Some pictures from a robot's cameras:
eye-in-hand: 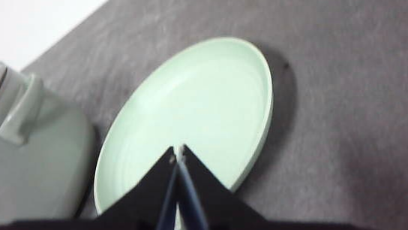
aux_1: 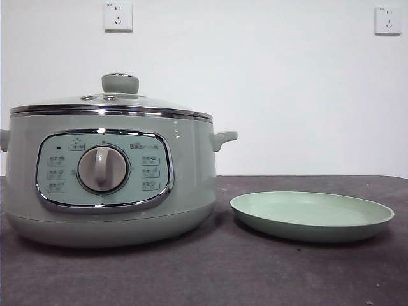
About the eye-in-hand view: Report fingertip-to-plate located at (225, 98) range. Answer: ~181 mm
